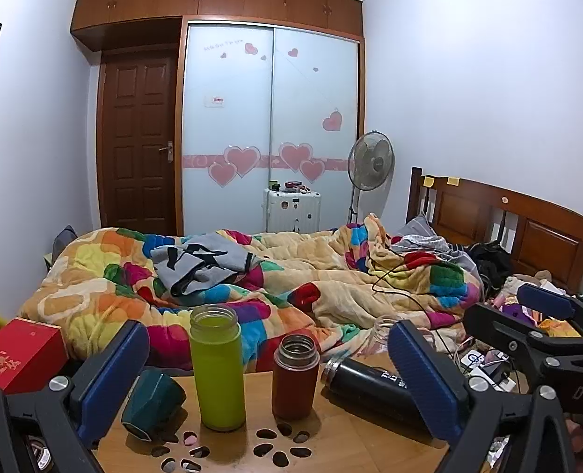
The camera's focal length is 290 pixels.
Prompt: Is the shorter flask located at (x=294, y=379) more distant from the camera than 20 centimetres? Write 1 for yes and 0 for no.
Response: 1

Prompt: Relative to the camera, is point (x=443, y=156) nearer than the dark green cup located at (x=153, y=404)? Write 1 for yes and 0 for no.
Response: 0

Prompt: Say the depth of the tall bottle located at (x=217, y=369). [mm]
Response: I'd say 296 millimetres.

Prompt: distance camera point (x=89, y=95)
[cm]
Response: 211.0 centimetres, roughly.

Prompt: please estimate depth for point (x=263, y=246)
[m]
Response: Close to 1.325 metres.

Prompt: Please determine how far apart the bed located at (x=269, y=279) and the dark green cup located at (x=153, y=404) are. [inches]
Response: Just about 25.6 inches.

